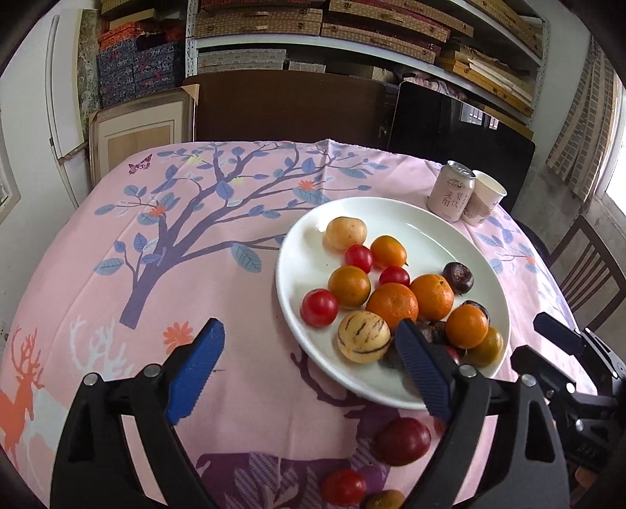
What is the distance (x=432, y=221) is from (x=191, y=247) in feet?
0.997

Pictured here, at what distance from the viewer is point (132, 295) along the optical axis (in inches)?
7.69

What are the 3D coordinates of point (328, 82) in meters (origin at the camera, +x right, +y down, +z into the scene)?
(0.079, -0.737, 0.815)

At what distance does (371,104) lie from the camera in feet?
2.883

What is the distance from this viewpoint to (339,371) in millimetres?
147

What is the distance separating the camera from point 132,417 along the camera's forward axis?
12.0cm

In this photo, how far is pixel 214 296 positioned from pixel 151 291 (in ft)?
0.232

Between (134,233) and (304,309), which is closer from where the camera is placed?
(304,309)

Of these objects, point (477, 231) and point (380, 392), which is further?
point (477, 231)

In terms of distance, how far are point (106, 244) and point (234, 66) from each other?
975 millimetres

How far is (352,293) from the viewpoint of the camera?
19.2 cm

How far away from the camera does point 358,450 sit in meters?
0.134

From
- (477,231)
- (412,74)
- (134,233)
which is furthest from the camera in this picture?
(412,74)

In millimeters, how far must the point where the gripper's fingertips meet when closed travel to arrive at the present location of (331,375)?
47

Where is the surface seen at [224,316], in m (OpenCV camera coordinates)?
(-0.075, 0.052, 0.199)

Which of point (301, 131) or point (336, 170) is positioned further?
point (301, 131)

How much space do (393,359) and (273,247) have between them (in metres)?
0.172

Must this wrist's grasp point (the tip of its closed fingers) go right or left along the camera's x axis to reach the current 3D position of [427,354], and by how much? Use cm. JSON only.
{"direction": "right", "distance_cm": 4.7}

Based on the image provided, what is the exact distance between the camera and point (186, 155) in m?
0.398

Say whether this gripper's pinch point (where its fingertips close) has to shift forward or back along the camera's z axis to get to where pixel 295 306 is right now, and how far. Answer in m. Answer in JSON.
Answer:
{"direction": "forward", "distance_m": 0.058}

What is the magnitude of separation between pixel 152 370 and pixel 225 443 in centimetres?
10.9

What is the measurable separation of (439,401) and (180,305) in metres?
0.214

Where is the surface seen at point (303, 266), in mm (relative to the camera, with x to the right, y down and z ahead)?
(-6, 8, 231)

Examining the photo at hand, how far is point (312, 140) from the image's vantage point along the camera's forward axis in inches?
38.95

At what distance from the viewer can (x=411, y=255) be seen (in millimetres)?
277

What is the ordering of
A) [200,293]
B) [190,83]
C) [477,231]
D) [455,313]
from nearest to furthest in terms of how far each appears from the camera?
[455,313]
[200,293]
[477,231]
[190,83]

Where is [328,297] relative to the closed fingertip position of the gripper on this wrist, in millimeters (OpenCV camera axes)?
(14, -4, 54)
